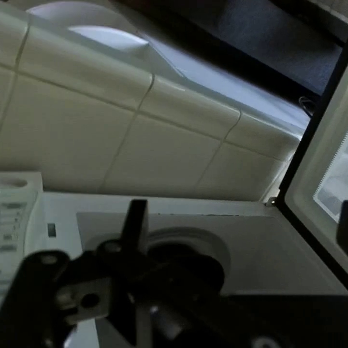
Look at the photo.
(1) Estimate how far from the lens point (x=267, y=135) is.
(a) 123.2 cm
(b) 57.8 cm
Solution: b
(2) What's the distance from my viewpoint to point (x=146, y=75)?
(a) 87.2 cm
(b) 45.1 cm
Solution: b
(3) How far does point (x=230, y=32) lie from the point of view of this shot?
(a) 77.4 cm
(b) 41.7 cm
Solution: a
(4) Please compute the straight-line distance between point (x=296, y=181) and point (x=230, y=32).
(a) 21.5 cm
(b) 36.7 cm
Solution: b
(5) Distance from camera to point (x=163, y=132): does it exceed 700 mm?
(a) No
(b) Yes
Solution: a
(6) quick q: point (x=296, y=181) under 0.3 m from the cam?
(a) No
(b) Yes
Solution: a
